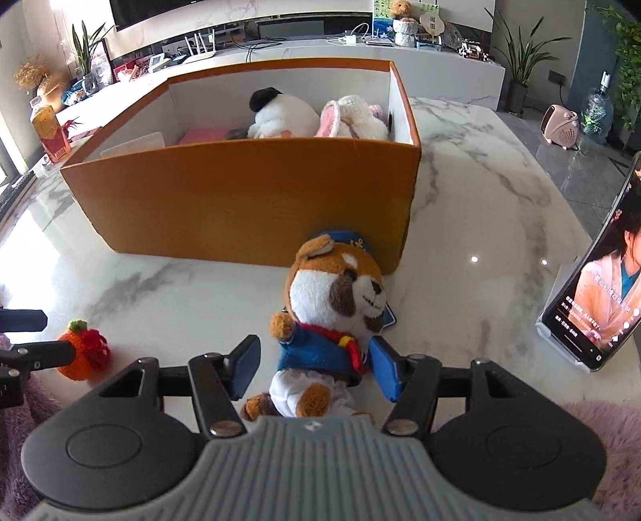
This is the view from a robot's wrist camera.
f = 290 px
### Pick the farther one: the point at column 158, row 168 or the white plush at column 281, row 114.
The white plush at column 281, row 114 is the more distant one.

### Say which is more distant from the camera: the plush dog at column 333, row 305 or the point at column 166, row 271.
The point at column 166, row 271 is farther.

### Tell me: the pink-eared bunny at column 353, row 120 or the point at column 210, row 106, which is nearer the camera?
The pink-eared bunny at column 353, row 120 is closer to the camera.

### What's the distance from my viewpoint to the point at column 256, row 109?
The depth is 0.286 metres.

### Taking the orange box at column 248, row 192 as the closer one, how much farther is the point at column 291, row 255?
Estimated 0.046 metres.

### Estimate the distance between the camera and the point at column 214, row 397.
Its depth is about 0.068 metres.

